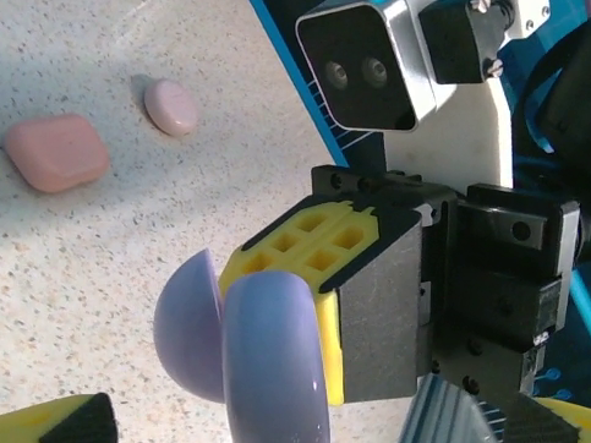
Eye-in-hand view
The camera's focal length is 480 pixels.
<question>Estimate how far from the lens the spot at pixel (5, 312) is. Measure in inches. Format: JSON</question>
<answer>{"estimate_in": 9.6}</answer>
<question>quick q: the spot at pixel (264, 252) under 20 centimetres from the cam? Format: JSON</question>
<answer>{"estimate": true}</answer>
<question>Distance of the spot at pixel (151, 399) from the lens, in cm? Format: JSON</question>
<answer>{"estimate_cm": 28.7}</answer>
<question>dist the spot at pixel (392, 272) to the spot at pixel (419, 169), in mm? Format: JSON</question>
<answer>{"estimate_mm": 62}</answer>
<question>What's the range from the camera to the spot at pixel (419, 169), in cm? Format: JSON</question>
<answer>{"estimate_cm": 17.9}</answer>
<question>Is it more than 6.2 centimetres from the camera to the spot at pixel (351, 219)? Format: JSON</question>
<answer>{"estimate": true}</answer>
